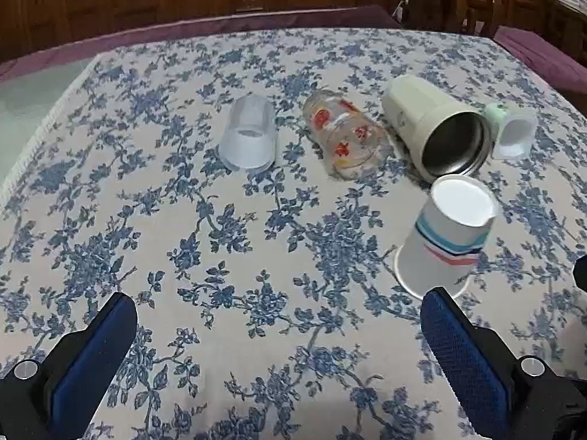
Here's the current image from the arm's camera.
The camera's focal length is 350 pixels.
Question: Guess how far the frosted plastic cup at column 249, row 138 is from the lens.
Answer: Approximately 37.0 cm.

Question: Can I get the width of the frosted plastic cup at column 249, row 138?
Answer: 5.6 cm

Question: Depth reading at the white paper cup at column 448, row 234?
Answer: Looks like 22.3 cm.

